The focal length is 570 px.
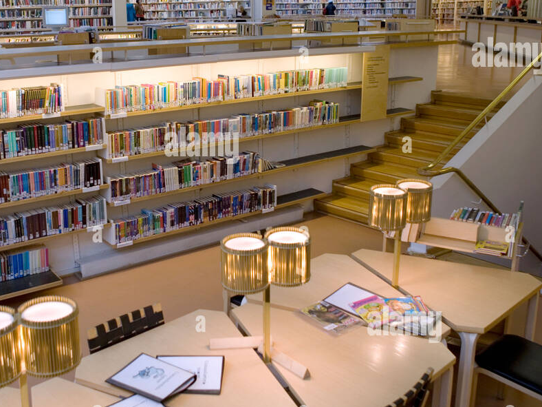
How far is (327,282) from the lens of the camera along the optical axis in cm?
380

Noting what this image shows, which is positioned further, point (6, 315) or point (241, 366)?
point (241, 366)

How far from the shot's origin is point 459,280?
3.93 meters

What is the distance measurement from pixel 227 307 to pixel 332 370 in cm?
124

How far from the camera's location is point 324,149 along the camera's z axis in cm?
781

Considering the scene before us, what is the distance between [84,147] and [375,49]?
14.0ft

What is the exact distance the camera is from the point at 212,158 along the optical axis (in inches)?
248

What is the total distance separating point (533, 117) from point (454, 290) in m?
4.83

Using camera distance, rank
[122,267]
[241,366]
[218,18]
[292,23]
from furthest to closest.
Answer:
[218,18] → [292,23] → [122,267] → [241,366]

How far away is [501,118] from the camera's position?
726 cm

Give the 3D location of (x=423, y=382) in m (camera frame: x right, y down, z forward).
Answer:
(0.65, 0.77, 2.60)

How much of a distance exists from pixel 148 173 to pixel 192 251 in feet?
3.53

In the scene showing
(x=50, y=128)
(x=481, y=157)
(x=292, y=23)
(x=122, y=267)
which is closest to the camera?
(x=50, y=128)

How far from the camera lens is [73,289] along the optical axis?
529 cm

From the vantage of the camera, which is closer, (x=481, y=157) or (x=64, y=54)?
(x=64, y=54)

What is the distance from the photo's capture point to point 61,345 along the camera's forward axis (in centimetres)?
189

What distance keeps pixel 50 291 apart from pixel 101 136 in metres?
1.53

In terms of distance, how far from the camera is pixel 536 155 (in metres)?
7.95

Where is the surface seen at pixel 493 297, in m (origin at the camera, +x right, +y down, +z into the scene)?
(1.34, 0.56, 3.71)

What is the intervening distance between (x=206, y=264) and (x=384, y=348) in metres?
3.16

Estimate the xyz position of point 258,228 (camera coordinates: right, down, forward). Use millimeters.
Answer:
(-159, 284, 6660)

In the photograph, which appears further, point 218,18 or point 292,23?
point 218,18

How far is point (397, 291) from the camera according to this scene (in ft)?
12.1
